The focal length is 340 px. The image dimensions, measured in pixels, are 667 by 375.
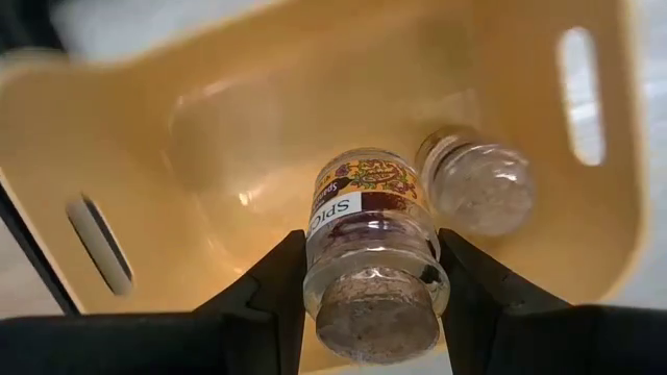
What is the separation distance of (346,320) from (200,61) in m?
0.146

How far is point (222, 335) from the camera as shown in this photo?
0.136 ft

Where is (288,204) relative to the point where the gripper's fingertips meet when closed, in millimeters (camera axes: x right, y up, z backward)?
(-37, 11, -85)

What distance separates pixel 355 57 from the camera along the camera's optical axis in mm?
167

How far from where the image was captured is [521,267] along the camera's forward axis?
0.471ft

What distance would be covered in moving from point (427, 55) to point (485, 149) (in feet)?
0.206

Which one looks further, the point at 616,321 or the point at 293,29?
the point at 293,29

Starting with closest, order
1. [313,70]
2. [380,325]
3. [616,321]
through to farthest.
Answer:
1. [616,321]
2. [380,325]
3. [313,70]

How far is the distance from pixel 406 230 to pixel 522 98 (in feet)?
0.369

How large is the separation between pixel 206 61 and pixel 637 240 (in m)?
0.192

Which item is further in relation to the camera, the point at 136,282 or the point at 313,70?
the point at 313,70

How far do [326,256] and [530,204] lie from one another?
94 millimetres

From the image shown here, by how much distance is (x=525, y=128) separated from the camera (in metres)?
0.157

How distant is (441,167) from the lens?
14.0 centimetres

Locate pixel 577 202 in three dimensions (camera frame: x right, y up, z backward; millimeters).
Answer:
(96, -5, -132)

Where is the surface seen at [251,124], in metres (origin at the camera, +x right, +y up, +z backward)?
(-0.045, 0.036, -0.182)

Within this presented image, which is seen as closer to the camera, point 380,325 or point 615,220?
point 380,325

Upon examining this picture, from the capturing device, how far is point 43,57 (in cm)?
17.0

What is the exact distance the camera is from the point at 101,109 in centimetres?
13.9

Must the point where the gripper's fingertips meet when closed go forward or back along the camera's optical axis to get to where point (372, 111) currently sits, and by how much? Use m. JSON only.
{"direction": "forward", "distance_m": 0.066}

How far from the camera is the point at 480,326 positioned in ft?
0.227

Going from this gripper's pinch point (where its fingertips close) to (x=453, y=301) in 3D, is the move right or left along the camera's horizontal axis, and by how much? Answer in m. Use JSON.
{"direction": "right", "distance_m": 0.018}

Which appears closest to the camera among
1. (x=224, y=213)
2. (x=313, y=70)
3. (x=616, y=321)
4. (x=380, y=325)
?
(x=616, y=321)

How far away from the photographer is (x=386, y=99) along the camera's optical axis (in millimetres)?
173

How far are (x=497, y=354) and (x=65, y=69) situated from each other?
6.26 inches

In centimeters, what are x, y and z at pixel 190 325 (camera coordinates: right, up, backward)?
(-1.5, -1.4, -3.4)

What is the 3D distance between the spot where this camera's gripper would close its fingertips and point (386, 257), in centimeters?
3.4
